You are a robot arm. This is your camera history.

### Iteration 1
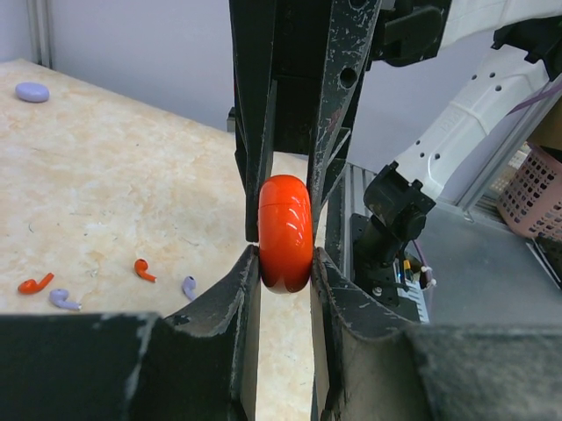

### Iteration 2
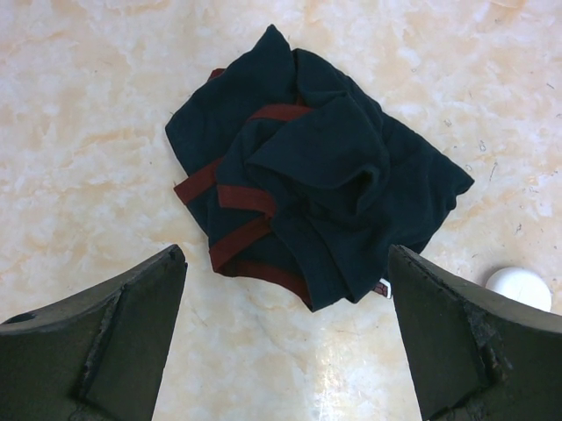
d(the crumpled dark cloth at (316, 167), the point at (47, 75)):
31.0 centimetres.
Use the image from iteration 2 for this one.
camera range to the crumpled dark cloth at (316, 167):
25.7 centimetres.
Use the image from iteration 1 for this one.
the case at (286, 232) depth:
12.0 centimetres.
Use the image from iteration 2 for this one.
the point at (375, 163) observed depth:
26.8 centimetres.
